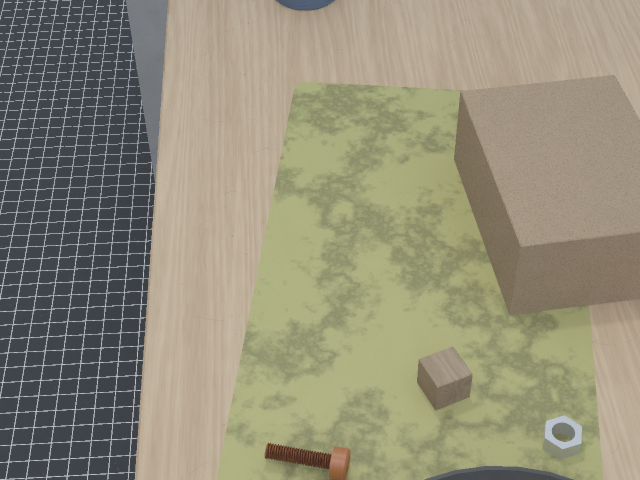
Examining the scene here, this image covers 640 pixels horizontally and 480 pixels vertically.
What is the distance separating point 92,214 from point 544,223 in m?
1.498

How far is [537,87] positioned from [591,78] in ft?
0.165

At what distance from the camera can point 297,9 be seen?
1.201m

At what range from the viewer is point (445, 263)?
93.8cm

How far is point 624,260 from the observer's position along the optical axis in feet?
2.854

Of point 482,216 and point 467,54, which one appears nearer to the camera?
point 482,216

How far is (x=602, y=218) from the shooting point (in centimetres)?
86.0

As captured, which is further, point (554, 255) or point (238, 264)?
point (238, 264)

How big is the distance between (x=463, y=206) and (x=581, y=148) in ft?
0.396

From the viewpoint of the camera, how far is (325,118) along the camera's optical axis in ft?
3.526

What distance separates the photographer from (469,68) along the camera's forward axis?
1.129 m

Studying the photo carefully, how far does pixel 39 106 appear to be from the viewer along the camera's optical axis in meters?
2.462

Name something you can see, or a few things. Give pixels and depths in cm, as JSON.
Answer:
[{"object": "bolt", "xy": [313, 458], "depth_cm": 78.7}, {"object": "block", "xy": [444, 378], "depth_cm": 81.7}]

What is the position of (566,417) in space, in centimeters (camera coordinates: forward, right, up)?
(81.1, 17.8, -12.8)

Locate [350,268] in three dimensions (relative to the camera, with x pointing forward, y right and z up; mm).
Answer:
(936, 25, -24)

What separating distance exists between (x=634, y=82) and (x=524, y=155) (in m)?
0.259

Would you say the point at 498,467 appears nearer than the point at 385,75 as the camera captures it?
Yes

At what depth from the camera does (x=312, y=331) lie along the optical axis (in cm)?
88.8
